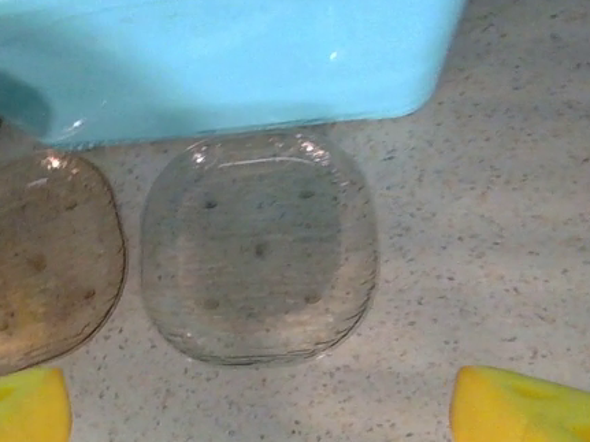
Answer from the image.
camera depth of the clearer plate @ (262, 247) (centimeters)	33.6
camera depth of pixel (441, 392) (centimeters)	30.0
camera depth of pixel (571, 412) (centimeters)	7.6
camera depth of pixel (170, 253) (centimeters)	34.3
